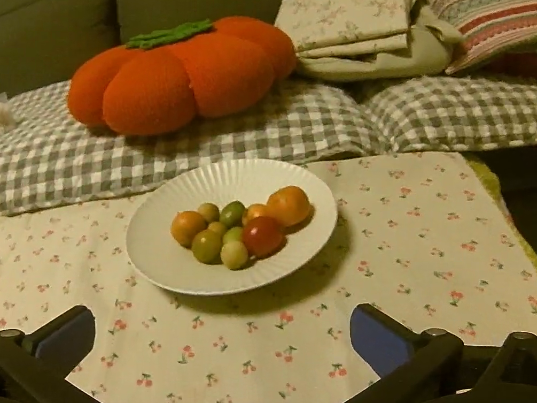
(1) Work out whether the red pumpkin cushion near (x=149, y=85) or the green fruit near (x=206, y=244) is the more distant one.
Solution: the red pumpkin cushion
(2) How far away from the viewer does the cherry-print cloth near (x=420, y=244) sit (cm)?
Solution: 35.3 centimeters
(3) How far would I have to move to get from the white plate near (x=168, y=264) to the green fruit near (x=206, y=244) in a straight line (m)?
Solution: 0.041 meters
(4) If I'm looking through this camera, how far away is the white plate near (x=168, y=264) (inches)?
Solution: 14.6 inches
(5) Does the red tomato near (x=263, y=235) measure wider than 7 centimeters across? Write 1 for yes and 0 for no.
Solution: 0
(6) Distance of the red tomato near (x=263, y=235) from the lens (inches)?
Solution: 14.2 inches
